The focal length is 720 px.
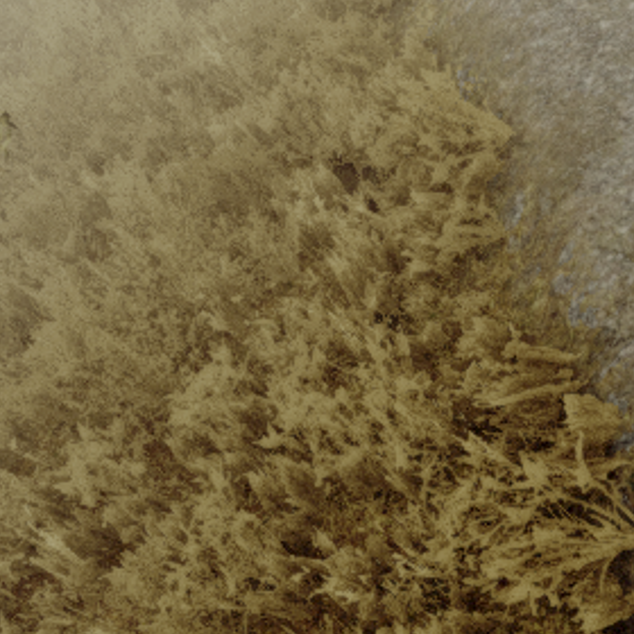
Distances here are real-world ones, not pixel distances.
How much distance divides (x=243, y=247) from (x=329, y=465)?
196 centimetres

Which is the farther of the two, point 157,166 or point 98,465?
point 157,166

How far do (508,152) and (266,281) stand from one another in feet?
5.33

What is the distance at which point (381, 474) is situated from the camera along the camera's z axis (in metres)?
3.38

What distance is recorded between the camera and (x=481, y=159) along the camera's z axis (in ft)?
13.0

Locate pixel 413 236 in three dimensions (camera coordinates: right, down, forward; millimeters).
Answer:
(551, -421, 4067)

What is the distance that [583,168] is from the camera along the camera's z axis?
11.4 ft

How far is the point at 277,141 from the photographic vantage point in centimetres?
556

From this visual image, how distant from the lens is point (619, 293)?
118 inches

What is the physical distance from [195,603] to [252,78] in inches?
160

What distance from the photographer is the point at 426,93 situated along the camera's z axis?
386 cm

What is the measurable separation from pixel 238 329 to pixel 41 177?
2913 millimetres

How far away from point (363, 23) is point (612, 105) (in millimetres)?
2448

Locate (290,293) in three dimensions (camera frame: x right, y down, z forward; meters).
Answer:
(-0.12, -0.12, 4.67)

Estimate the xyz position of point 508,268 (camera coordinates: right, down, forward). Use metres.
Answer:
(0.99, -0.24, 3.66)

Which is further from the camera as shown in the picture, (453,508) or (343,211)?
(343,211)

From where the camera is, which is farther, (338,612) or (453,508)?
(338,612)

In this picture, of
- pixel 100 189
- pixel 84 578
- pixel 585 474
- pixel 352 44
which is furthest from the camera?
pixel 100 189

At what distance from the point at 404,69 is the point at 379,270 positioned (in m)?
1.55

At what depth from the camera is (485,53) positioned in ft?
14.9

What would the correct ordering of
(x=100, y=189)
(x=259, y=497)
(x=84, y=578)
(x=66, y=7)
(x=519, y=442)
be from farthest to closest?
(x=66, y=7) > (x=100, y=189) > (x=84, y=578) > (x=259, y=497) > (x=519, y=442)

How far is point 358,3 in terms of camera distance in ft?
19.3

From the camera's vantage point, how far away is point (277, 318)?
459 centimetres
